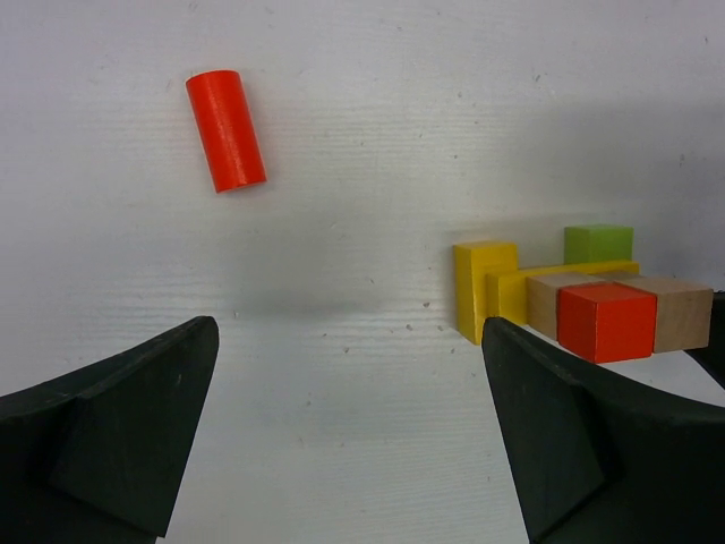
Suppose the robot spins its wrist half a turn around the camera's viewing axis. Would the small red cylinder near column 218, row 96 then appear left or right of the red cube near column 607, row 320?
right

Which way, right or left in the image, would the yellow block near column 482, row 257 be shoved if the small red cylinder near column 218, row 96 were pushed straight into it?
right

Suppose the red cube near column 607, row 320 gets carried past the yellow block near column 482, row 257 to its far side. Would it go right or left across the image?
left

